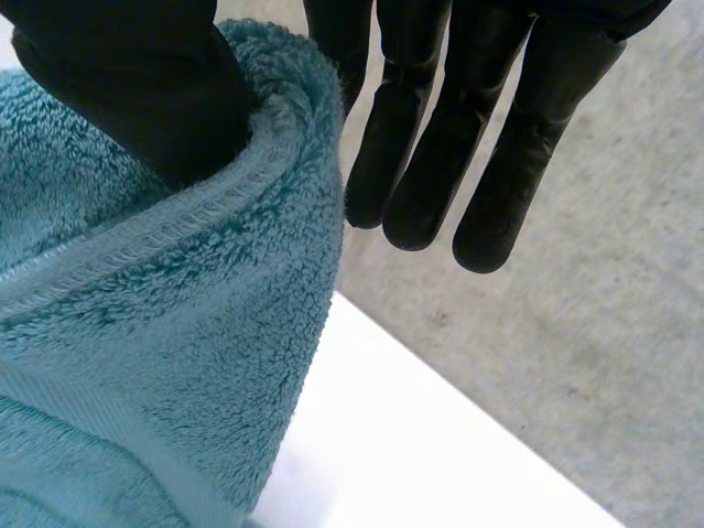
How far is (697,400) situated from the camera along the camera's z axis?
54.6 cm

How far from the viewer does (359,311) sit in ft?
2.326

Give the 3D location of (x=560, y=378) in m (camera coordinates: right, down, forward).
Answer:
(0.291, 0.160, 0.607)

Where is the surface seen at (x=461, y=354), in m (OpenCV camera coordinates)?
(0.165, 0.136, 0.658)

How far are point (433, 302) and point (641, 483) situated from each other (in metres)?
0.363

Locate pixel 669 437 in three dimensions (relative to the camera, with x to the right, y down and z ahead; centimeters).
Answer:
(41.1, 22.4, 56.3)

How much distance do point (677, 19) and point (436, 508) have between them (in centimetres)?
62.2

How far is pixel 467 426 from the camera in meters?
0.606

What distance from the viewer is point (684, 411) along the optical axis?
1.813 feet

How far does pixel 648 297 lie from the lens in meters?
0.552

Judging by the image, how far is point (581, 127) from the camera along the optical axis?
55.6 centimetres

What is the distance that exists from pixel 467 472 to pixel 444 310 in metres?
0.224

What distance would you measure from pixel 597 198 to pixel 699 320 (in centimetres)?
19.0

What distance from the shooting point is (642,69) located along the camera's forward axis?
522 millimetres

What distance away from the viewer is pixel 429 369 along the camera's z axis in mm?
671

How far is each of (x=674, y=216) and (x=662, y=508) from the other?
38.6 cm

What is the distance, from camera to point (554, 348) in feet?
1.981

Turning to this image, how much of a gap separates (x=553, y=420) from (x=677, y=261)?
0.266m
